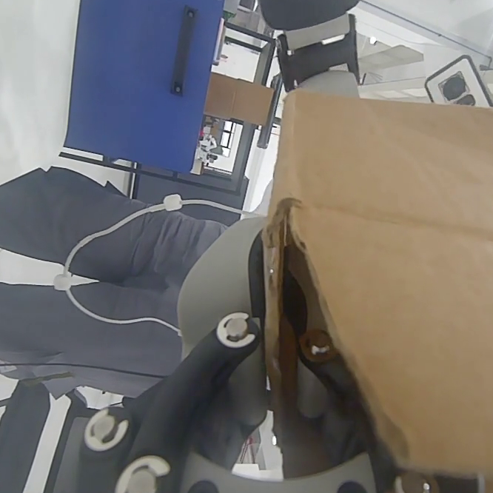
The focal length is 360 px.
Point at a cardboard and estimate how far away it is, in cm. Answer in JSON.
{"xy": [232, 98], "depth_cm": 75.4}
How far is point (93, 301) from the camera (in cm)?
71.1
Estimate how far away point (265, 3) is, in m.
0.185
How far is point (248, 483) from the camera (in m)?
0.061
